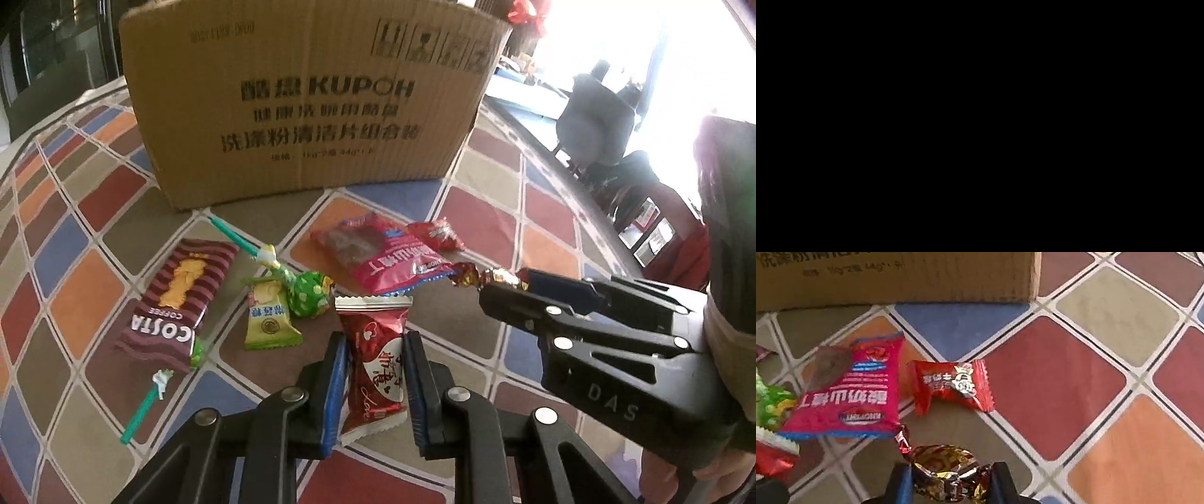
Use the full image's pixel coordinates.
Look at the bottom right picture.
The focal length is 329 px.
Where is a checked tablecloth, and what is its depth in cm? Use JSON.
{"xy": [1131, 443], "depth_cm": 13.9}
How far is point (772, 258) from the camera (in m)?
0.181
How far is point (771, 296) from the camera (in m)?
0.216
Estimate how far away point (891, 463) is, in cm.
15.3
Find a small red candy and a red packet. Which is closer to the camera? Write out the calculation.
Small red candy: pixel (951, 385), depth ≈ 15.6 cm
Red packet: pixel (768, 454), depth ≈ 12.3 cm
Compare the depths: 12.3 < 15.6
Closer to the camera: red packet
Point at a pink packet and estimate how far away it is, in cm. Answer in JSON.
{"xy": [855, 395], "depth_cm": 14.1}
